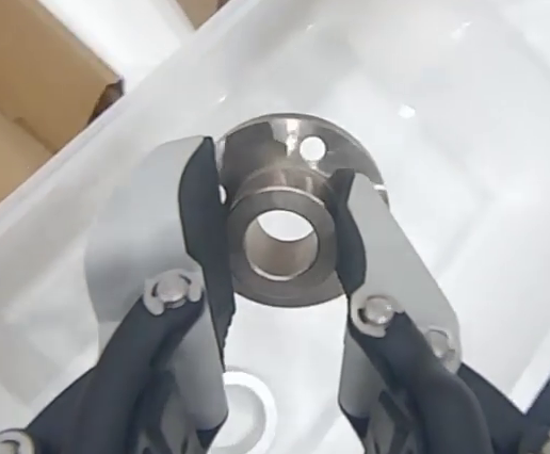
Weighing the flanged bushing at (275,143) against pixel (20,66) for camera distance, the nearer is the flanged bushing at (275,143).
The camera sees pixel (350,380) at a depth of 9.5 centimeters.
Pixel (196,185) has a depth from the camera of 11.6 centimeters.
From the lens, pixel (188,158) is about 11.4 centimeters away.
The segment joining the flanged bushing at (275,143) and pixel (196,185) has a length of 2.9 centimeters.
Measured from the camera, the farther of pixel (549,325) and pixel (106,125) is pixel (549,325).
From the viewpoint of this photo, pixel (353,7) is 30.2 centimeters away.
